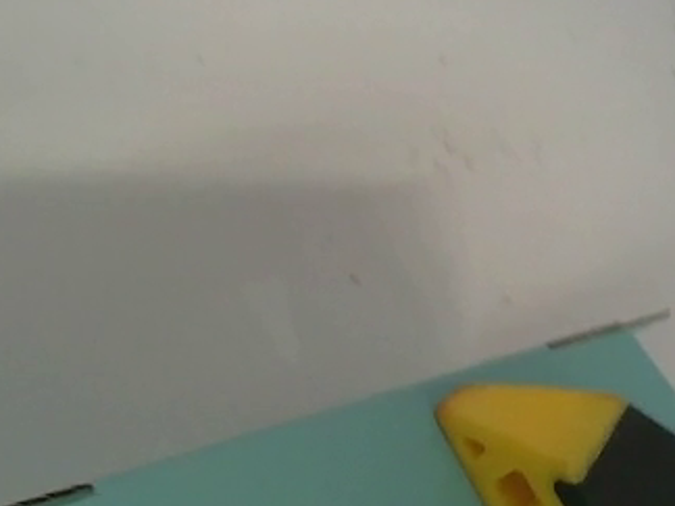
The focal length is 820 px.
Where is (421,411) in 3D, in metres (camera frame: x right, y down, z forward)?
(0.019, 0.035, 0.178)

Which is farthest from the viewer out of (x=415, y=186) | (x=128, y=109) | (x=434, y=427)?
(x=415, y=186)

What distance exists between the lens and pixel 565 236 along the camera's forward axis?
1.466ft

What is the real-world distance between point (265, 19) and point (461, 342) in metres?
0.16

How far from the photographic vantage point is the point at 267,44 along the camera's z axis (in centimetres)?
32.4

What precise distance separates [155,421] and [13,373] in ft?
0.15

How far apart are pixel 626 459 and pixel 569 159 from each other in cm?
32.7

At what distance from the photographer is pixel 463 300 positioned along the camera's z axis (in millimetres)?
372

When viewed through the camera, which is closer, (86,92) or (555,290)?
(86,92)

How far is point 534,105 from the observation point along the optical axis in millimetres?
454

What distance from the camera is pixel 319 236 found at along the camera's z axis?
0.32 m

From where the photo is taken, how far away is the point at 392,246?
1.140 feet

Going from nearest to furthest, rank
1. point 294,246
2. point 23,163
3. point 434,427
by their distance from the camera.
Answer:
1. point 434,427
2. point 23,163
3. point 294,246

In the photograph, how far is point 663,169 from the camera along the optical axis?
55.4 centimetres

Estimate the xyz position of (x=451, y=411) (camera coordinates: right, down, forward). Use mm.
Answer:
(24, 33, 170)

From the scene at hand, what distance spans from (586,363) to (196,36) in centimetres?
17.7

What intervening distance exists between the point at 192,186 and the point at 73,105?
0.155 feet

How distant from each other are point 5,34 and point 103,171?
0.05m

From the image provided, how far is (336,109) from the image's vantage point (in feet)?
1.13

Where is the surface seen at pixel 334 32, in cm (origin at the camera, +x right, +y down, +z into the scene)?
(-0.1, -9.3, 35.3)

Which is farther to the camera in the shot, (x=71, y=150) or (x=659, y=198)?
(x=659, y=198)

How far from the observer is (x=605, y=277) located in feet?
1.54

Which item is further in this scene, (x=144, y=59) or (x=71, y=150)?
(x=144, y=59)
